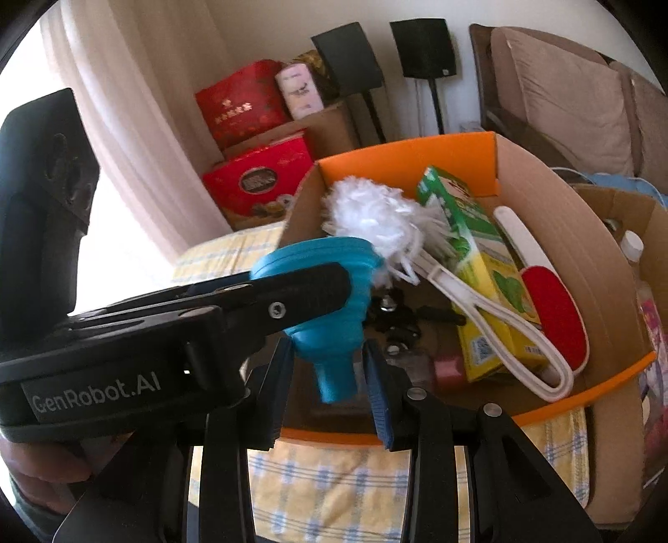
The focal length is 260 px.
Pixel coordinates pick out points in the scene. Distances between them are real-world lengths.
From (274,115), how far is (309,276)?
26.52 inches

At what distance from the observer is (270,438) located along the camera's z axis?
6.1 centimetres

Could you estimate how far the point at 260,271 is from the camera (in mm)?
108

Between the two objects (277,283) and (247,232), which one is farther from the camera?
(247,232)

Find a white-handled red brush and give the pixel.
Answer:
(551, 318)

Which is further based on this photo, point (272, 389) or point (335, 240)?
point (335, 240)

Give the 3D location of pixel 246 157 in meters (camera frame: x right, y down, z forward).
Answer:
(-0.203, -0.307, 0.585)

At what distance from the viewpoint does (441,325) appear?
0.657ft

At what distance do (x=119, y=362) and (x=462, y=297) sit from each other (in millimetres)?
171

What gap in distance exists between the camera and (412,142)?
0.26 meters

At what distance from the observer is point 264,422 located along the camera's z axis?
6.5cm

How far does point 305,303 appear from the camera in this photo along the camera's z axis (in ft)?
0.26

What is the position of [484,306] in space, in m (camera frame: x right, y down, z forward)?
(0.093, 0.017, 0.131)

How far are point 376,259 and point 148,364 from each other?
3.90 inches

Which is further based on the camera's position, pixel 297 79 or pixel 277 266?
pixel 297 79

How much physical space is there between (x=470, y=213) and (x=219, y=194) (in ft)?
2.20

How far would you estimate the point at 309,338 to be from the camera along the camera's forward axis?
0.338ft

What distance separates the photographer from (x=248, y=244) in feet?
1.29
